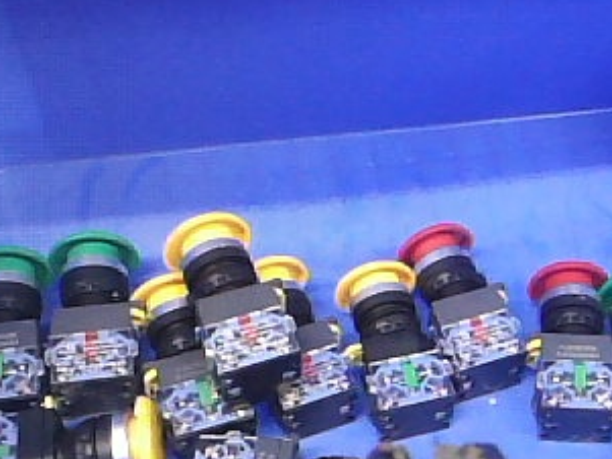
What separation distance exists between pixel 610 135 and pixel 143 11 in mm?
255

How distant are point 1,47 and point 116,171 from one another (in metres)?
0.084

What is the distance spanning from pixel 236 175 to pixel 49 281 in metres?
0.115

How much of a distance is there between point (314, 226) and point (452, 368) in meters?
0.120

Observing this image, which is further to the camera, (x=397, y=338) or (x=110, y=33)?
(x=110, y=33)

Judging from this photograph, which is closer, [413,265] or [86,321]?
[86,321]

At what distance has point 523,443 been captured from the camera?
421 mm

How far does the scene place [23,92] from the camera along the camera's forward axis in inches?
19.85

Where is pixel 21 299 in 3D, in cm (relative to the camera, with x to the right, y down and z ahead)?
(-12.1, 3.1, 44.6)

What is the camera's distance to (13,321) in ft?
1.428

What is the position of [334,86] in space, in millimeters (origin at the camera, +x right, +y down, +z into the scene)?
(15, -74, 522)

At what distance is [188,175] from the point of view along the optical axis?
532 millimetres

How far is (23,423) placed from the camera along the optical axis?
40.4 centimetres

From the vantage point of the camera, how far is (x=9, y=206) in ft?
1.711

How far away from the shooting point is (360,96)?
0.528m

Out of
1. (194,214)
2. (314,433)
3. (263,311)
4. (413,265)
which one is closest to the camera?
(263,311)

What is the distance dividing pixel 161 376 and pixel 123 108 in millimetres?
160

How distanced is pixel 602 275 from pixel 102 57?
0.838 feet

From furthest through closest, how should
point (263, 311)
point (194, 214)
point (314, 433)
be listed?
point (194, 214), point (314, 433), point (263, 311)

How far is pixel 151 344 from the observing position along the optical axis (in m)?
0.441

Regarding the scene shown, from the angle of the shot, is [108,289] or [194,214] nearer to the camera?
[108,289]

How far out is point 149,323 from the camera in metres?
0.441

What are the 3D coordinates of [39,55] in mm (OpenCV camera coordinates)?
(-122, -80, 489)
